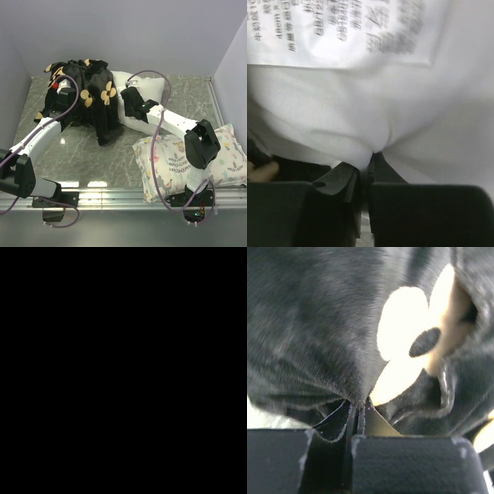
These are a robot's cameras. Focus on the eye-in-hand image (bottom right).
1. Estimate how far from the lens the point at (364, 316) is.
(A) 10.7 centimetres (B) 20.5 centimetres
(A)
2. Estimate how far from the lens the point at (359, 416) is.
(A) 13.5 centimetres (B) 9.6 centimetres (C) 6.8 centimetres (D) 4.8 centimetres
(B)
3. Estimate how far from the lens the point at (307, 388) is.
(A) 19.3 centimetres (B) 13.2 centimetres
(B)
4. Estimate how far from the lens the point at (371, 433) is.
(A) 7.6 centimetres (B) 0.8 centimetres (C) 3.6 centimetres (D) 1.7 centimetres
(A)
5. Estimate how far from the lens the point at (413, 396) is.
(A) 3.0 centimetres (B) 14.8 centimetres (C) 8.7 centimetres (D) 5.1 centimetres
(B)
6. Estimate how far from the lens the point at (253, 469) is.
3.0 centimetres.
